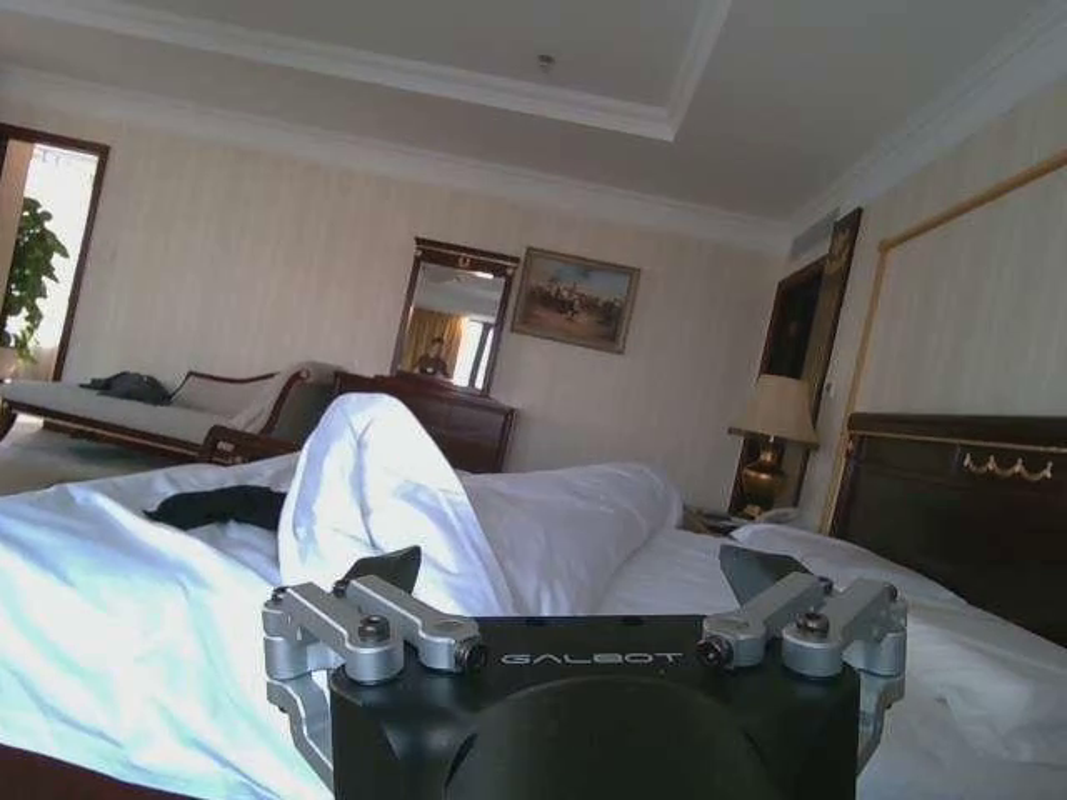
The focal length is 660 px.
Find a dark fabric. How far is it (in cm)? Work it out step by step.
Location: (135, 387)
Edge pixels: (92, 378), (168, 393)
Size in pixels = √((168 − 92)² + (393 − 378)²) = 77 px
True size ≈ 48.1 cm
Distance = focal length × true size / size in pixels = 660 × 48.1 / 77 = 412.3 cm
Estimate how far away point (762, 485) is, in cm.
309.3
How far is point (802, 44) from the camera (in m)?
2.449
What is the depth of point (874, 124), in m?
2.904
